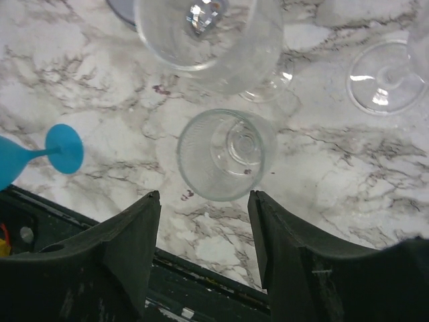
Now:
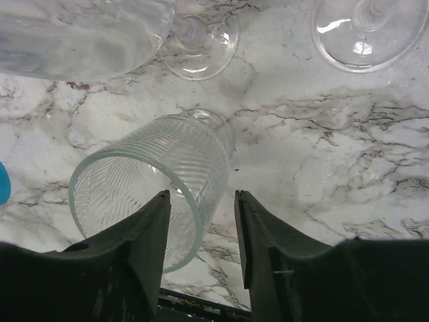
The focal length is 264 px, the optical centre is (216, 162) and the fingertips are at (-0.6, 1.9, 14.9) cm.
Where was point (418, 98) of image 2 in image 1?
[416, 140]
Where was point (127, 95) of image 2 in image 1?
[198, 104]
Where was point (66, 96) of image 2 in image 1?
[149, 97]
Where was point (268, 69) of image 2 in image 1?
[310, 103]
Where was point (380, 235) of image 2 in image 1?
[376, 239]
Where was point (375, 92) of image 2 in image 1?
[385, 131]
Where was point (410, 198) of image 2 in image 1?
[402, 213]
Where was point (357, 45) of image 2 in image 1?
[376, 97]
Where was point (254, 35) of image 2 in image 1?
[304, 77]
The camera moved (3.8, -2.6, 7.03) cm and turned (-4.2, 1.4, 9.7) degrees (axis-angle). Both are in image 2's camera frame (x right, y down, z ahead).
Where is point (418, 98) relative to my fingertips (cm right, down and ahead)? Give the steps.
Same point in image 1: (416, 140)
Lens distortion: small
Without the rotation = (416, 140) rotated by (4.2, -1.4, -9.7) degrees = (401, 88)
Disparity in x = 401 - 418 = -17 px
Pixels from centre = 401 - 216 = 185 px
Depth = (focal length * move right - pixels from centre * move ahead) / disparity = (264 * 3.8 - 185 * 7.03) / (-17) = (1003.2 - 1300.55) / (-17) = -297.35 / (-17) = 17.5 cm
Right of the camera ≈ 13.6 cm
Down from the camera ≈ -4.3 cm
Offset = (right, down, depth) - fingertips = (13.6, -4.3, 17.5) - (-0.6, 1.9, 14.9) = (14.2, -6.2, 2.6) cm
If I closed now, would that point be between the fingertips? no
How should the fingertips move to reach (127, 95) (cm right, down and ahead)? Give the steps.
Same point in image 1: (198, 104)
Lens distortion: small
Without the rotation = (198, 104) rotated by (4.2, -1.4, -9.7) degrees = (180, 88)
Disparity in x = 180 - 127 = 53 px
Pixels from centre = 180 - 216 = -36 px
Depth = (focal length * move right - pixels from centre * move ahead) / disparity = (264 * 3.8 - (-36) * 7.03) / 53 = (1003.2 - (-253.08)) / 53 = 1256.28 / 53 = 23.7 cm
Right of the camera ≈ -8.1 cm
Down from the camera ≈ -6.1 cm
Offset = (right, down, depth) - fingertips = (-8.1, -6.1, 23.7) - (-0.6, 1.9, 14.9) = (-7.5, -8.0, 8.8) cm
If I closed now, would that point be between the fingertips? no
